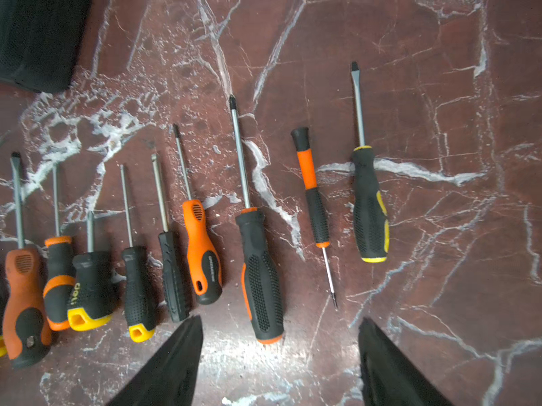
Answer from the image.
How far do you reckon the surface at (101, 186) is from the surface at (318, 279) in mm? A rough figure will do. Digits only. 232
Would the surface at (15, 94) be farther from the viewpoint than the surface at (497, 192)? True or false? True
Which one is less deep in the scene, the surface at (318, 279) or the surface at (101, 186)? surface at (318, 279)
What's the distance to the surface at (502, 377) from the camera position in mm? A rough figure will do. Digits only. 171
